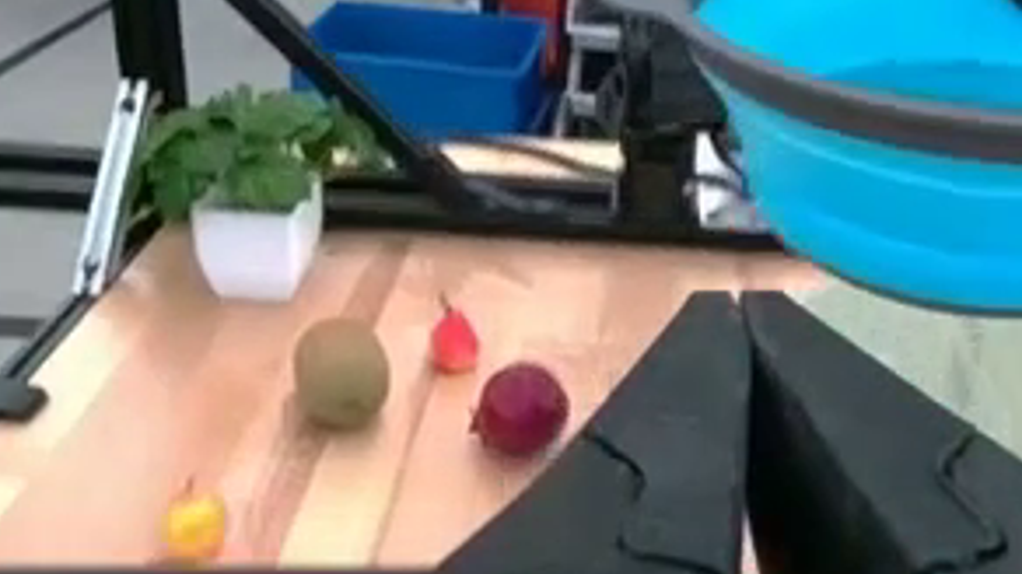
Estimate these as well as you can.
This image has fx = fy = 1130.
(1) Which direction, right or left, would a camera pan that heads away from the brown-green fruit located at column 341, row 351?
Solution: Right
(2) After a left-right flip of the picture, where would the brown-green fruit located at column 341, row 351 sit relative to the toy fruit located at column 519, row 421: left or right?
Solution: Right
